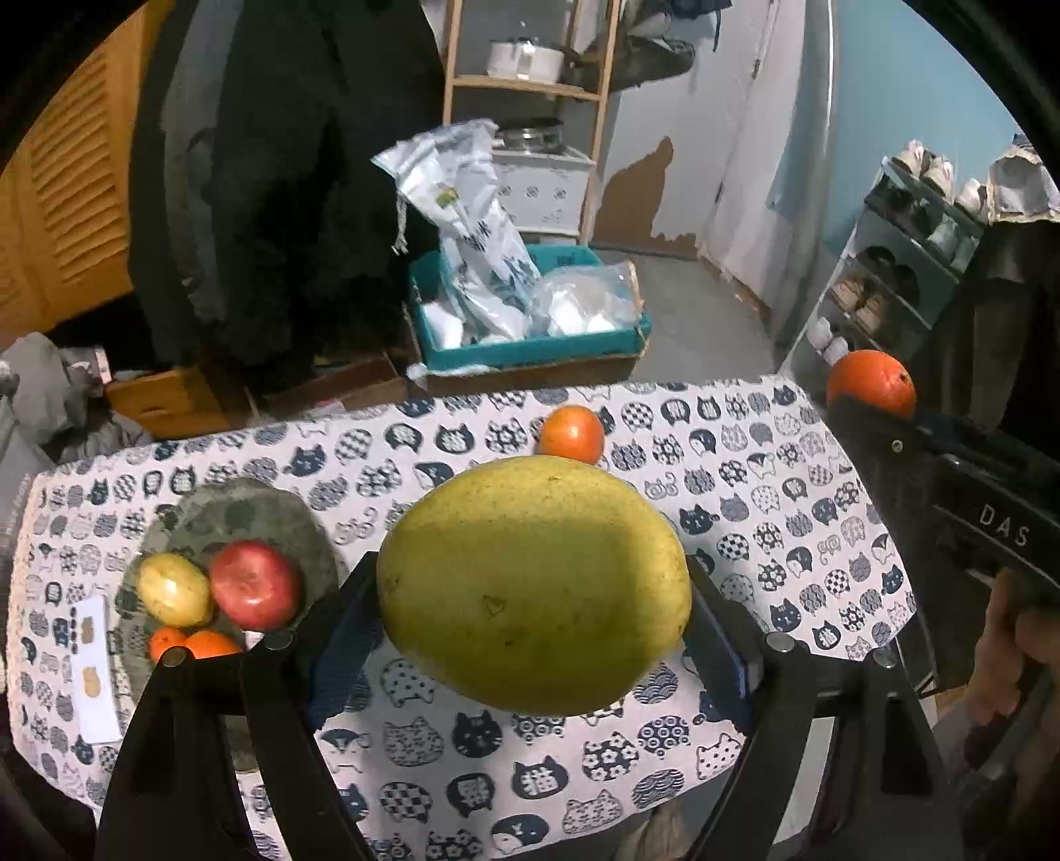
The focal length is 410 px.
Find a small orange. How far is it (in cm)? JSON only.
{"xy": [572, 432], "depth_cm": 35.7}
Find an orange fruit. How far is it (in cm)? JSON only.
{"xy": [874, 378], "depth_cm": 12.1}
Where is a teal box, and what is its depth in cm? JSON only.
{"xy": [424, 273], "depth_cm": 63.4}
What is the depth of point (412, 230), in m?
0.59
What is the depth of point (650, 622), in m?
0.08
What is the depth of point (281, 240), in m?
0.43
